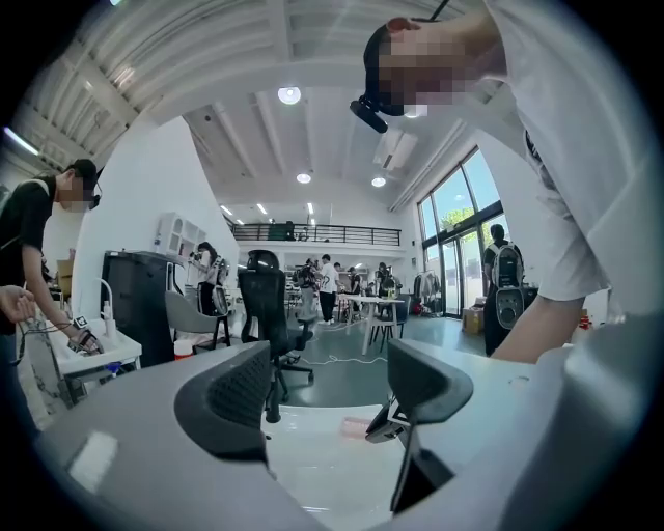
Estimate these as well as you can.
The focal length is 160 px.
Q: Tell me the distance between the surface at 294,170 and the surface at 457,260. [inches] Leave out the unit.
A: 286.4
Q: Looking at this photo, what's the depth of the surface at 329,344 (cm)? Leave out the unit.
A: 230.2
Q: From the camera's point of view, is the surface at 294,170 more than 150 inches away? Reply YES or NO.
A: YES
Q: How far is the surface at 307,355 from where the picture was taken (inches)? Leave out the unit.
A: 74.0
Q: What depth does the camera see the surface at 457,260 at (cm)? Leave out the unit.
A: 390.7
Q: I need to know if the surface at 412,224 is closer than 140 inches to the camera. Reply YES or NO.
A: NO
